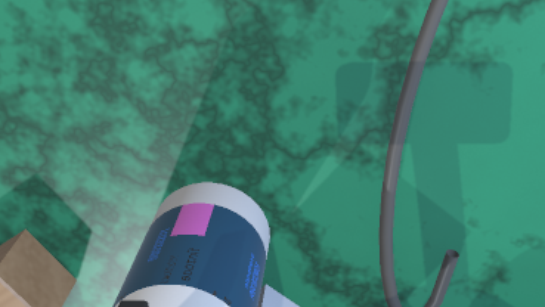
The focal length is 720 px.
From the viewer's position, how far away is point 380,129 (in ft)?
0.846

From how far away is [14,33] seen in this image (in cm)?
25.5

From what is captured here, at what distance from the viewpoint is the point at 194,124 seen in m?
0.265

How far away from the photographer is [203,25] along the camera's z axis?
247 millimetres

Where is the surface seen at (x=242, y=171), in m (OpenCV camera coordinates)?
(-0.011, 0.007, 0.272)

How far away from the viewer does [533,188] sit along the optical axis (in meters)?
0.263

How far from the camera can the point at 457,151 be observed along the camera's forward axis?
259 mm

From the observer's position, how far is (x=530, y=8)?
23.2cm

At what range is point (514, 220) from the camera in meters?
0.270
